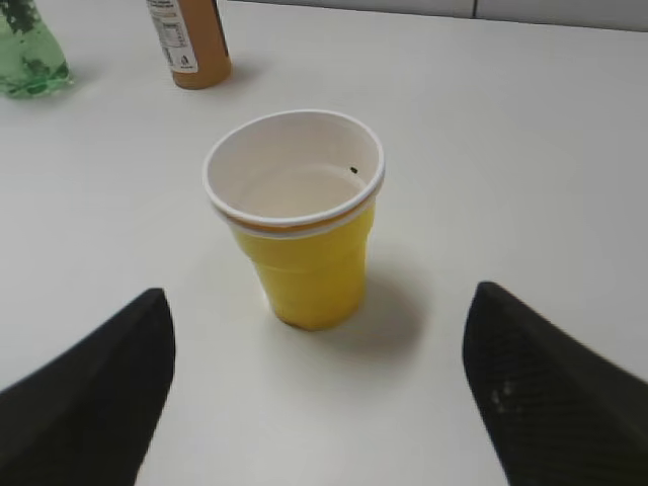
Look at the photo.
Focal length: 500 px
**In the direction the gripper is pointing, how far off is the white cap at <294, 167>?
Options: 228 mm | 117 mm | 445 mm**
117 mm

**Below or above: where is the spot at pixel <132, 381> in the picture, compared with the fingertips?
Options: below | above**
below

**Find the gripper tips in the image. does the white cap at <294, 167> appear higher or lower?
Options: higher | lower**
higher

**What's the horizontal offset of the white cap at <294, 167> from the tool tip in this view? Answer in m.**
0.010 m to the left

